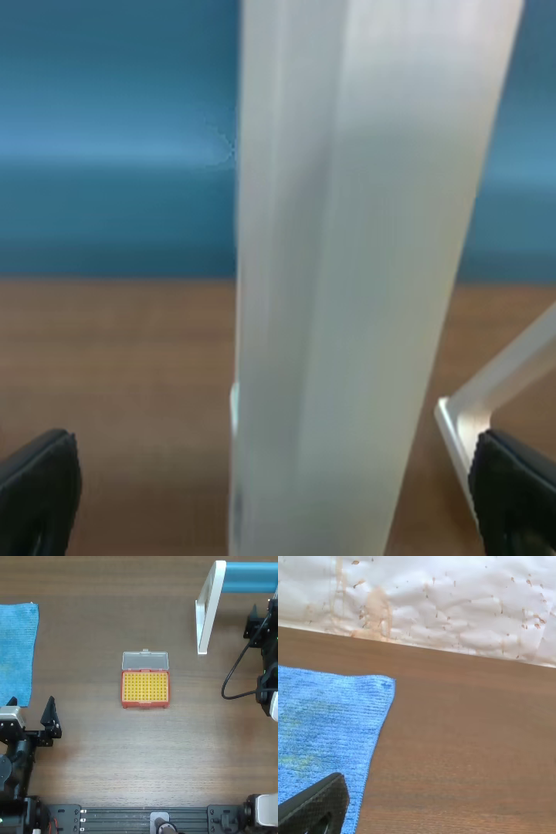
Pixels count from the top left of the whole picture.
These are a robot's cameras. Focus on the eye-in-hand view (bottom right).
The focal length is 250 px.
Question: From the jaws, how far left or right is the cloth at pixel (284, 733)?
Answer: 21.1 cm to the left

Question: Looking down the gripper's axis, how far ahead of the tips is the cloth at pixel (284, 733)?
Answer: about 16.6 cm

